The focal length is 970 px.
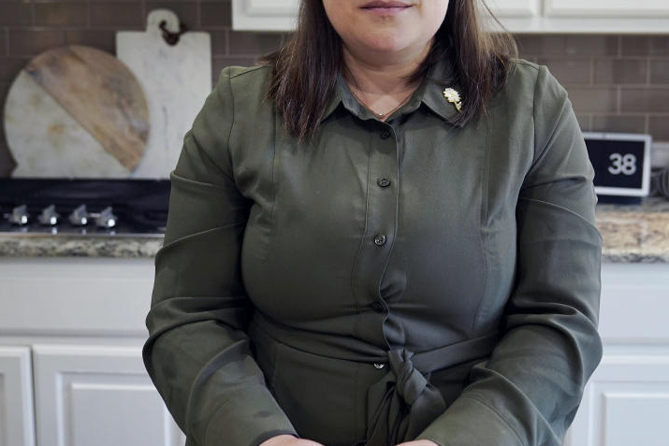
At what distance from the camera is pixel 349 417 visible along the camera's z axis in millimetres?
1130

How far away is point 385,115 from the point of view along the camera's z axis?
3.78 feet

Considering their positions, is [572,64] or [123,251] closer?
[123,251]

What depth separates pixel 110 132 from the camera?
9.20 feet

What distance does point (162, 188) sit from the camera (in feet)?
8.83

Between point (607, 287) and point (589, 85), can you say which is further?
point (589, 85)

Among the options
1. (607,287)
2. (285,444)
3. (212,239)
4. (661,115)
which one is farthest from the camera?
(661,115)

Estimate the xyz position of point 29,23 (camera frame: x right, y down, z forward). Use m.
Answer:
(-0.87, -0.57, 2.82)

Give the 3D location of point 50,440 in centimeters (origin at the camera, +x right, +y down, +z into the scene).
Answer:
(-66, 51, 234)

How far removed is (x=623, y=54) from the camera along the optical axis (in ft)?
8.80

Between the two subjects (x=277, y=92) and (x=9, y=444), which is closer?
(x=277, y=92)

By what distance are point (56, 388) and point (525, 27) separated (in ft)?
4.65

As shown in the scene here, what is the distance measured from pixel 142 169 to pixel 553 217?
1.90 metres

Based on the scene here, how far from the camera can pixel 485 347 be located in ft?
3.72

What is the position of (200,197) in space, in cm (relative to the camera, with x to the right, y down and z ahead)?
(-16, -3, 115)

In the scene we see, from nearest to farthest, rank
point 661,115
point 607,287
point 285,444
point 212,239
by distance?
point 285,444 → point 212,239 → point 607,287 → point 661,115

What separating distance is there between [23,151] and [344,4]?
1979mm

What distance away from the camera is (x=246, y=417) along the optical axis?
1.01m

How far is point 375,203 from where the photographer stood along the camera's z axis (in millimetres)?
1099

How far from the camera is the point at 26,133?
284cm

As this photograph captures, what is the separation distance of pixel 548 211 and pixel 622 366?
3.77 ft

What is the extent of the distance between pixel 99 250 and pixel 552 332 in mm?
1386

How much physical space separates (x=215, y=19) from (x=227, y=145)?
170 centimetres
